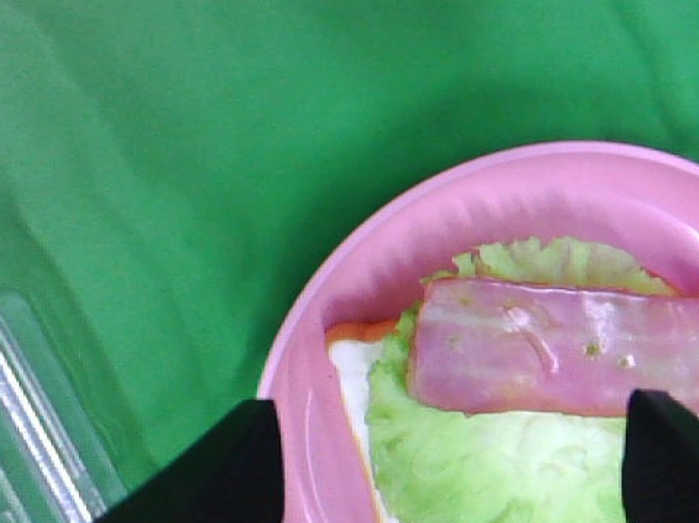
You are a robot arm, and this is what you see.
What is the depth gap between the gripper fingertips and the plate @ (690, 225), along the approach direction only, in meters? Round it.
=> 0.14
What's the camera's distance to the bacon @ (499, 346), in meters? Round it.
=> 0.23
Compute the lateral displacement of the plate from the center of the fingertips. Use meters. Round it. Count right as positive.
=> +0.09
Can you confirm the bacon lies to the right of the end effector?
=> yes
